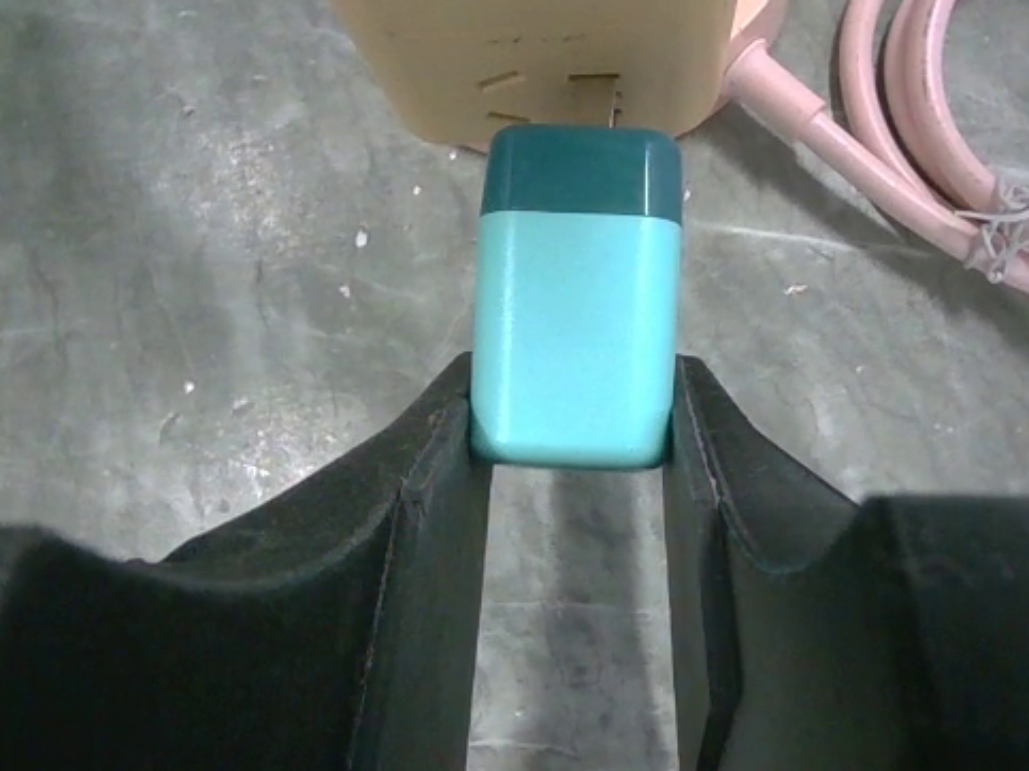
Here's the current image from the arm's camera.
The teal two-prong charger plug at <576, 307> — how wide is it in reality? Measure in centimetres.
Around 2.6 centimetres, I'd say.
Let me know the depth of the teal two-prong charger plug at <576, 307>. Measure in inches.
Approximately 4.6 inches.
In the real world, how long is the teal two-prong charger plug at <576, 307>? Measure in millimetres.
About 44 millimetres.
